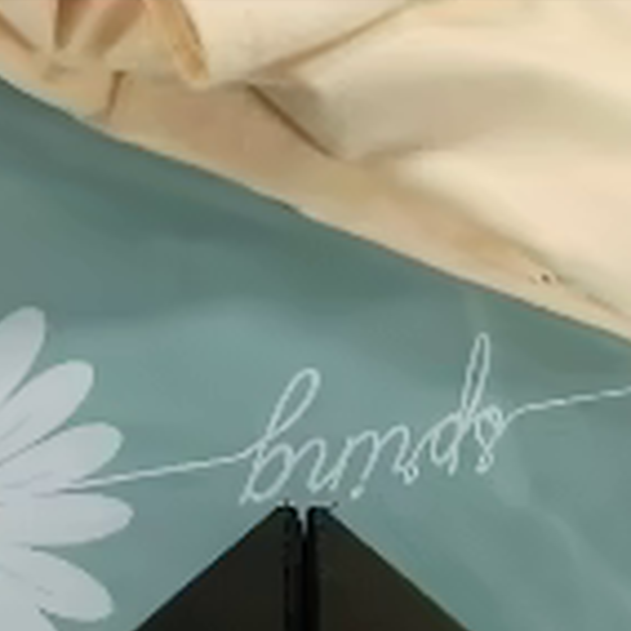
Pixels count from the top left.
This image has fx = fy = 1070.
### Does the gap between the lens and point 571,513 exceed 57 cm? Reply YES or NO.
NO

### the depth at point 335,219? Tell me briefly.
From the lens, point 335,219 is about 32.4 cm away.

### In three-dimensional space, how far apart are point 442,295 and point 237,233? Tell me briefly.
The distance of point 442,295 from point 237,233 is about 7.3 cm.

### Check: point 237,233 nearer than 50 cm to camera? Reply YES or NO.
YES

### Find the depth of point 308,197. Tell me briefly.
The depth of point 308,197 is 32.0 cm.

### Looking at this photo, what's the depth of point 442,295? Tell me briefly.
The picture puts point 442,295 at a depth of 34.4 cm.

